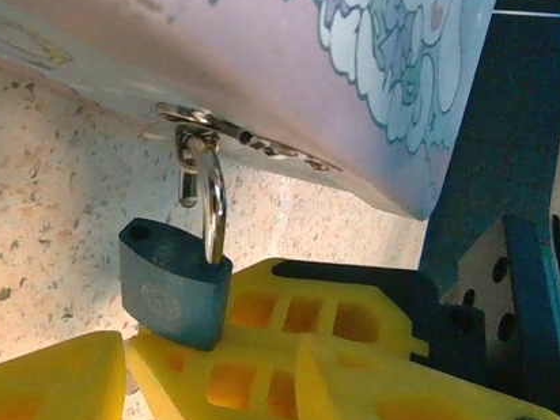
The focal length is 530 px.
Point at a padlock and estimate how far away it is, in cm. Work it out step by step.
Position in the image: (177, 273)
Edges: (120, 243), (222, 243)
Apparent span = 222 - 120 = 102 px
Actual span ≈ 2.2 cm
Depth = focal length · actual span / apparent span = 530 · 2.2 / 102 = 11.4 cm
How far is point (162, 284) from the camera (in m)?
0.109
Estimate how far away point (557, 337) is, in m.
0.115
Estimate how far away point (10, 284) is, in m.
0.128
